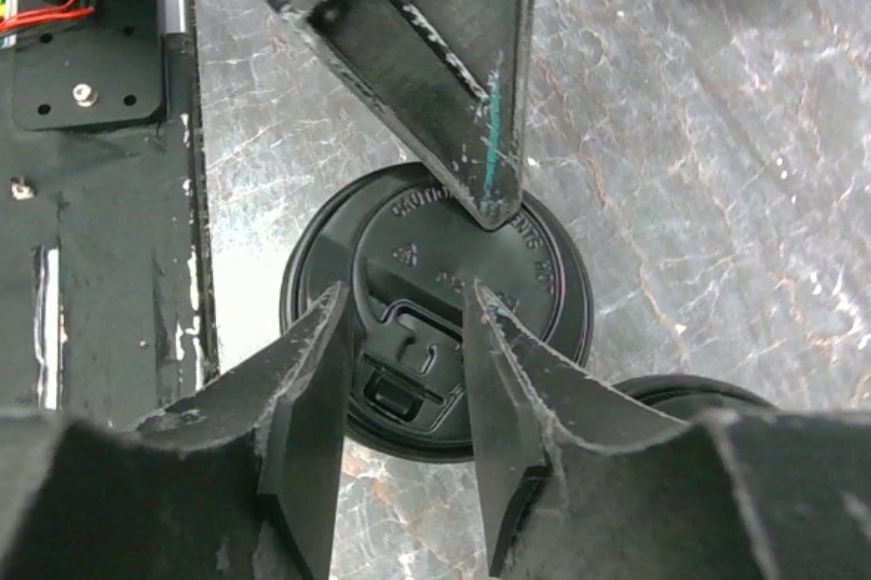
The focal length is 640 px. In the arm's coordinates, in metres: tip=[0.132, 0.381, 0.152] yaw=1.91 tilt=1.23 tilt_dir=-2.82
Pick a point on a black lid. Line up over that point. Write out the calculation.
Black lid: at (392, 240)
Spot straight below the gripper: (401, 322)
Error right in the image ≈ -0.002 m
Error up in the image ≈ 0.023 m
Image right, in the arm's axes = (cos(yaw), sin(yaw)) = (cos(1.91), sin(1.91)) = (-0.333, 0.943)
Image up, in the arm's axes = (-sin(yaw), cos(yaw)) = (-0.943, -0.333)
Move = error right × image right + error up × image up = -0.002 × (-0.333, 0.943) + 0.023 × (-0.943, -0.333) = (-0.021, -0.010) m
Goal = tip + move = (0.132, 0.381) + (-0.021, -0.010) = (0.111, 0.371) m
Distance to move = √((-0.021)² + (-0.010)²) = 0.023 m
Lined up before the move (within 0.02 m)? 0.023 ≥ 0.02, so no
